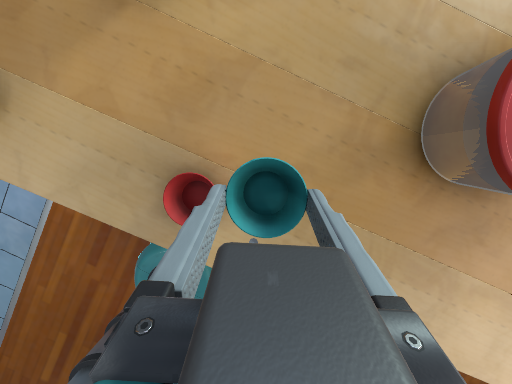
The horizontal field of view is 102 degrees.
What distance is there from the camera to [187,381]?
2.5 centimetres

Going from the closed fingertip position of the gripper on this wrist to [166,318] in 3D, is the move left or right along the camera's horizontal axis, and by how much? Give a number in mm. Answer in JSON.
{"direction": "left", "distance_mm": 32}

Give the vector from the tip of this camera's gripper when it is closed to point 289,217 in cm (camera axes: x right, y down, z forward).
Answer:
(2.0, 1.8, 0.4)

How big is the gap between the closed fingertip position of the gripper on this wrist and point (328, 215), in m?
0.057

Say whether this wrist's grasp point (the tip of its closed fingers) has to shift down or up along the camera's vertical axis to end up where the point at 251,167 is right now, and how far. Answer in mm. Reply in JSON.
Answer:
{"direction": "up", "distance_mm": 23}

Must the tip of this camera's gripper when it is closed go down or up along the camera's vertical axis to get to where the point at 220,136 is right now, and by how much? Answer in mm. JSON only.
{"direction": "up", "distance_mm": 70}

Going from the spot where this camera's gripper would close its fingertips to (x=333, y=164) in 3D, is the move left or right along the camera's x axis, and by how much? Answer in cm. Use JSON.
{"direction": "right", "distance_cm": 8.6}

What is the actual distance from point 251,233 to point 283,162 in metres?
0.061

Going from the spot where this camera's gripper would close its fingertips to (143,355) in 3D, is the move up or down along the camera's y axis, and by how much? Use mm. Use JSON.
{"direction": "down", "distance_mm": 33}

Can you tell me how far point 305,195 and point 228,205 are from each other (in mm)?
60

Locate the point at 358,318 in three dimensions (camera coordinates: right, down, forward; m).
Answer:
(0.017, 0.020, 0.033)

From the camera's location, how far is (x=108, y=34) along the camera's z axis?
0.768 feet

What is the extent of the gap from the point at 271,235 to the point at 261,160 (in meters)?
0.060

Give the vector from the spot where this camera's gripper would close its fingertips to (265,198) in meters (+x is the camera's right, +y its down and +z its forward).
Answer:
(0.000, 0.003, 0.018)

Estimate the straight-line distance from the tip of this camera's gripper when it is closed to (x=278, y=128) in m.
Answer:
0.113

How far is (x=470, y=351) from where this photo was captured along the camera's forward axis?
28.7 centimetres

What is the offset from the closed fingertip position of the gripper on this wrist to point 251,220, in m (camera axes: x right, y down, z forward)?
(-0.012, 0.021, 0.009)

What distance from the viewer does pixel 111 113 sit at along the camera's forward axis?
0.812ft

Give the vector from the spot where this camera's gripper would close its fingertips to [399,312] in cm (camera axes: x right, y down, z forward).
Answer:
(3.2, 3.1, -11.0)

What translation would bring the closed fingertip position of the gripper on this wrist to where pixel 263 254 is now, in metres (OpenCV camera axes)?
(-0.007, 0.011, -0.122)
